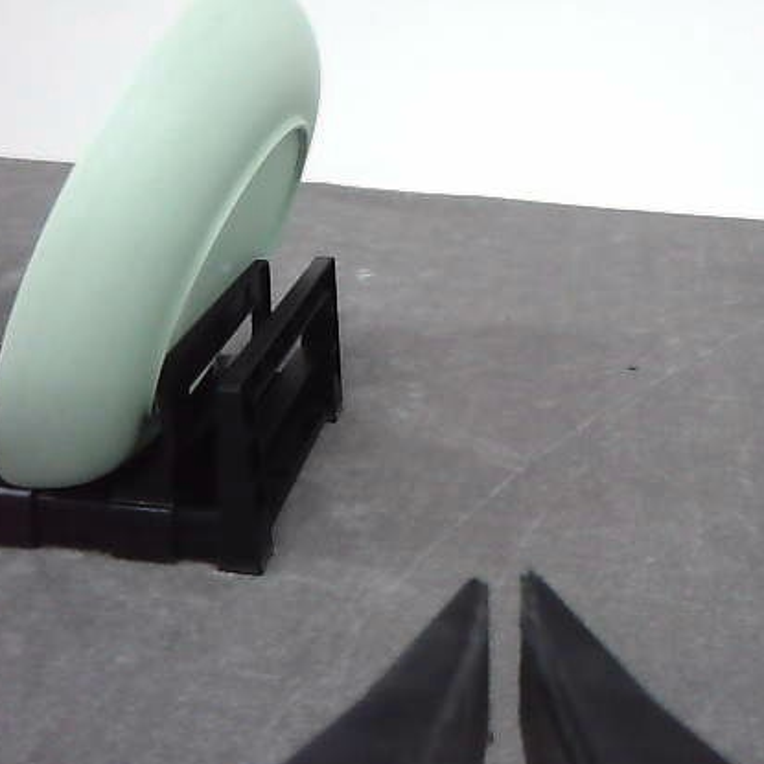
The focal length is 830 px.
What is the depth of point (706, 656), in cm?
28.5
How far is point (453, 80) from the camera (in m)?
0.681
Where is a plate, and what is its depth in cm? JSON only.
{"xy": [179, 192], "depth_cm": 22.8}
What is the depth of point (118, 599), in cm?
28.9
